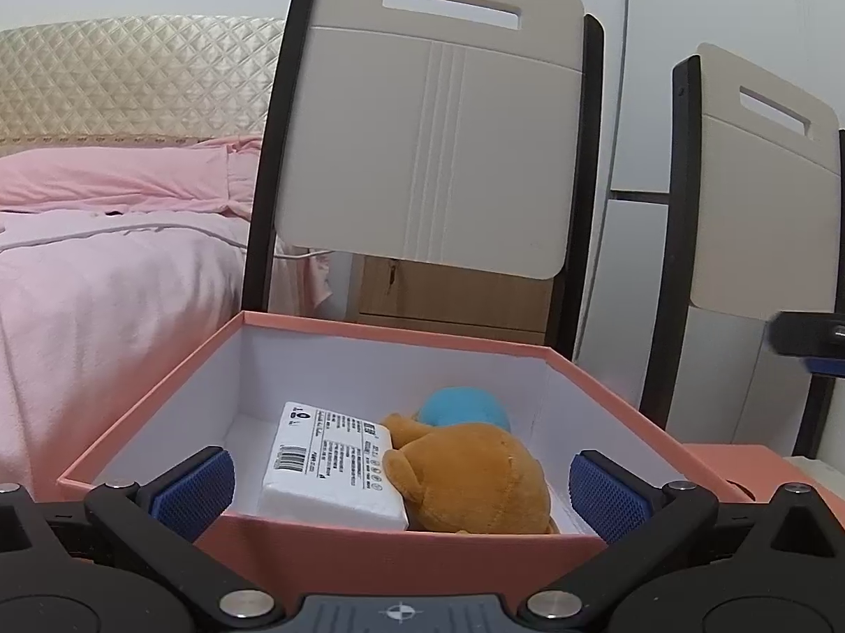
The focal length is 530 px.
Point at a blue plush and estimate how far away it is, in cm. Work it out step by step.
Location: (449, 406)
Edges: (423, 405), (503, 410)
Size in pixels = sqrt((503 - 423)**2 + (410 - 405)**2) = 80 px
True size ~ 7.2 cm
Distance = focal length * true size / size in pixels = 530 * 7.2 / 80 = 47.7 cm
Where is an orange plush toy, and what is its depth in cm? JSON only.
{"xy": [468, 478], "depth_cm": 31.8}
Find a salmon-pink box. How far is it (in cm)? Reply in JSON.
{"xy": [278, 550], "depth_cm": 16.8}
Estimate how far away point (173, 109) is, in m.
1.11
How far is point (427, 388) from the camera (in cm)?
49.7
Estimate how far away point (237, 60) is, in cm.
112.6
